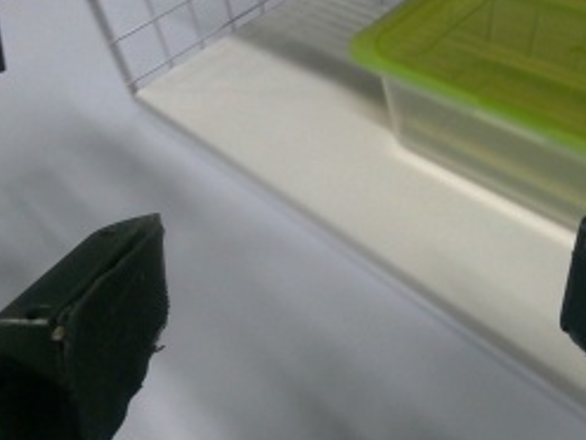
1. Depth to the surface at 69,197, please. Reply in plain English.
I'd estimate 27.2 centimeters.
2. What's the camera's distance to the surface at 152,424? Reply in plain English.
About 18.7 centimeters from the camera.
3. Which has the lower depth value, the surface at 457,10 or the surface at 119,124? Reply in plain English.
It's the surface at 457,10.
